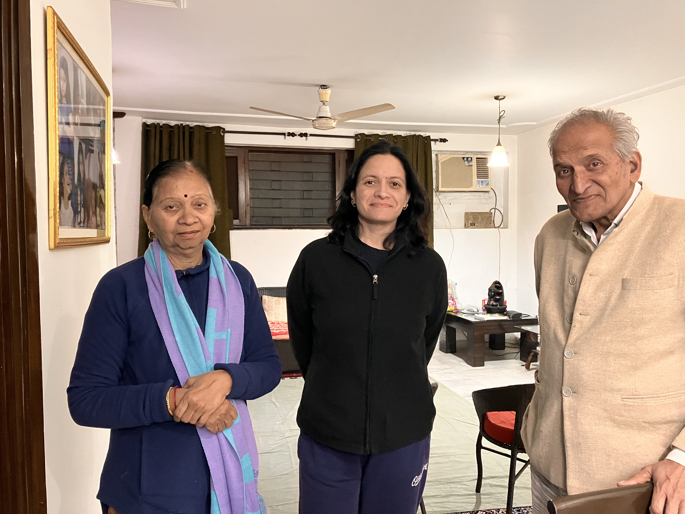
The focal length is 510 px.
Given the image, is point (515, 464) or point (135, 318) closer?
point (135, 318)

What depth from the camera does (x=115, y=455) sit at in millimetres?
1147

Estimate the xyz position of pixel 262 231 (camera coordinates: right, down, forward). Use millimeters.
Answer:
(-990, -317, 6215)

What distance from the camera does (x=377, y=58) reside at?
12.5ft

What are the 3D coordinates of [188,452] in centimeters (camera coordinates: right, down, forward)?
(-36, 45, 117)

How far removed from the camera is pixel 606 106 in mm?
5191

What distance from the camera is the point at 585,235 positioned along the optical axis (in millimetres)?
1304

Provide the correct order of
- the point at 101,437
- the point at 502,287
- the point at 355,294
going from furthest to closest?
the point at 502,287 > the point at 101,437 > the point at 355,294

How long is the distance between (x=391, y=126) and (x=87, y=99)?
481 centimetres

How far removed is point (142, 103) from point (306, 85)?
70.5 inches

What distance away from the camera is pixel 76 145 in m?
1.59

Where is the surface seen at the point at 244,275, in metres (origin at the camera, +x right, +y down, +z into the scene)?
(-0.27, 0.05, 1.37)

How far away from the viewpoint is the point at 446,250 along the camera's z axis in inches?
268

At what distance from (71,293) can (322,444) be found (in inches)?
35.5

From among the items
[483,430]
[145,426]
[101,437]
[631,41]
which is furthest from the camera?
[631,41]

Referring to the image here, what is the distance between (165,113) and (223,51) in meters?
2.08

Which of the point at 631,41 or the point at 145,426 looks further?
the point at 631,41

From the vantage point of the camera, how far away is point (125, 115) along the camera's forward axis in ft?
18.0

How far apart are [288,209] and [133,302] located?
529cm

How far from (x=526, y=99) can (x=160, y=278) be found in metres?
4.78

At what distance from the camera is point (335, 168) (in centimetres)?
645

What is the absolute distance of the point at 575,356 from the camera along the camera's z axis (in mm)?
1222

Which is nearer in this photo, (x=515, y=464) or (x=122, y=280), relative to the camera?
(x=122, y=280)
